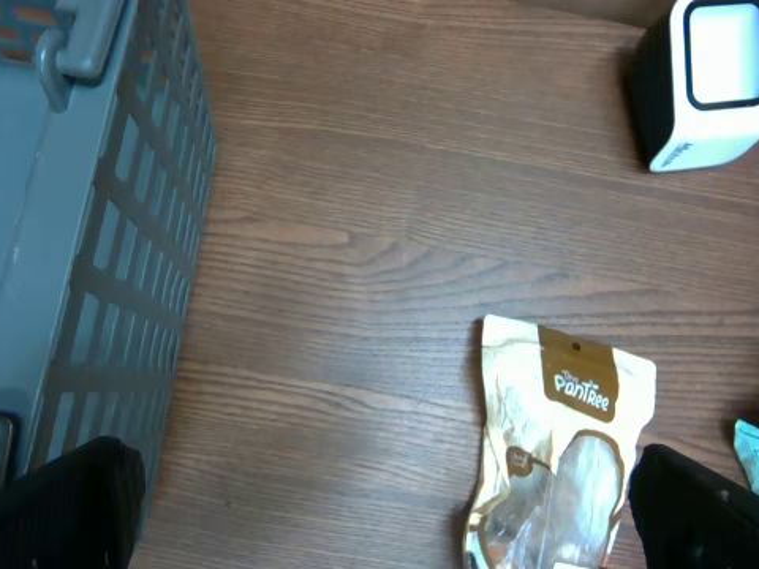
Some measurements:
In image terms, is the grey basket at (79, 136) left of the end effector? yes
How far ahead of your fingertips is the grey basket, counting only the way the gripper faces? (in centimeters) 9.4
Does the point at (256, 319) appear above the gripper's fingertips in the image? yes
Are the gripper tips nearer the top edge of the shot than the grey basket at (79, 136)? no
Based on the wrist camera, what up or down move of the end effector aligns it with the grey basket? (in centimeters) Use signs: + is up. 4.4
